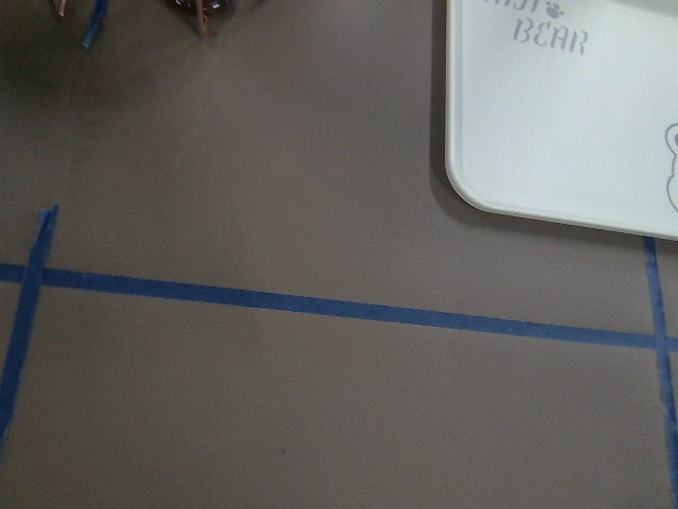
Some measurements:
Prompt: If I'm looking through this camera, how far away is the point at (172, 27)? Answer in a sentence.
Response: Measured from the camera, the point at (172, 27) is 0.326 m away.

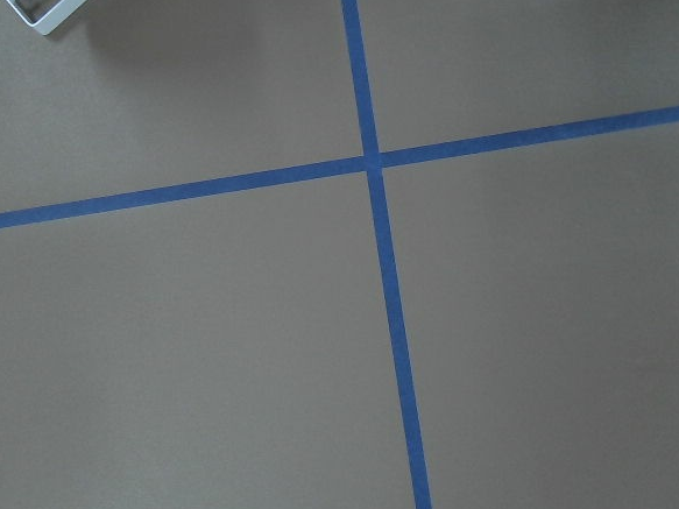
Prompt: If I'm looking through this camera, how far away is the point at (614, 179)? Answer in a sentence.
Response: Measured from the camera, the point at (614, 179) is 0.337 m away.

